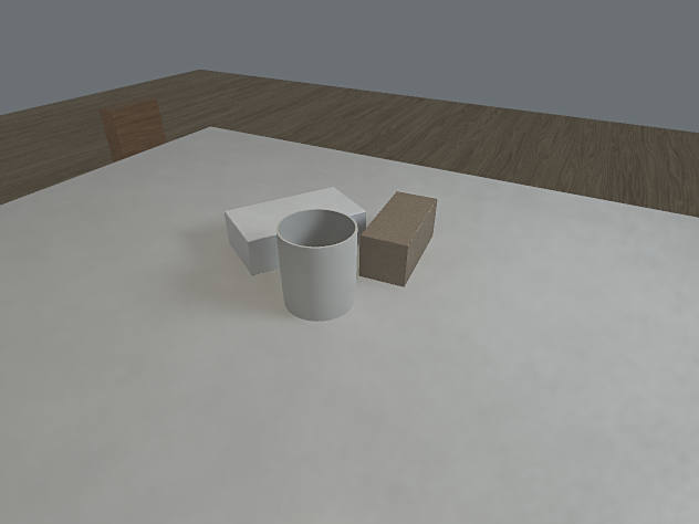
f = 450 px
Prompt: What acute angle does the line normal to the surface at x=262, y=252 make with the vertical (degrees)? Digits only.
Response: 90

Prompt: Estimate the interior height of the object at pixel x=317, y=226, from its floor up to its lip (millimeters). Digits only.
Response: 81

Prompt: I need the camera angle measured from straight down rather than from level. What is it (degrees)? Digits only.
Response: 57

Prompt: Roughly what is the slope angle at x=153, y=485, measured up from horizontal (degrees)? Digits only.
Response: 0

